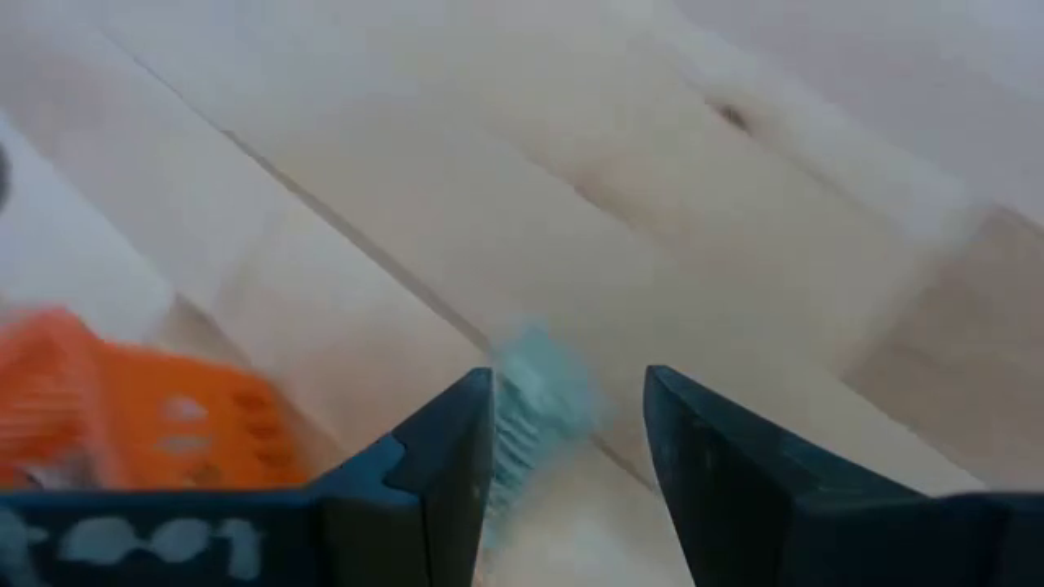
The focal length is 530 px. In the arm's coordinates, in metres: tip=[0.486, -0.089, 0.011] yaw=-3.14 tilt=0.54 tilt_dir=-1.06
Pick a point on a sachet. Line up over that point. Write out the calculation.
Sachet: pixel (529, 379)
Spot straight below the gripper: (583, 388)
Offset right in the picture ≈ -0.012 m
Offset up in the picture ≈ 0.002 m
Picture right, in the arm's axes = (cos(yaw), sin(yaw)) = (cos(-3.14), sin(-3.14)) = (-1.000, -0.002)
Picture up, in the arm's axes = (-sin(yaw), cos(yaw)) = (0.002, -1.000)
Move = offset right × picture right + offset up × picture up = -0.012 × (-1.000, -0.002) + 0.002 × (0.002, -1.000) = (0.012, -0.002) m
New position = tip + move = (0.486, -0.089) + (0.012, -0.002) = (0.498, -0.091) m
Distance to move = √(0.012² + (-0.002)²) = 0.012 m
Already lined up (within 0.02 m)? 0.012 < 0.02, so yes
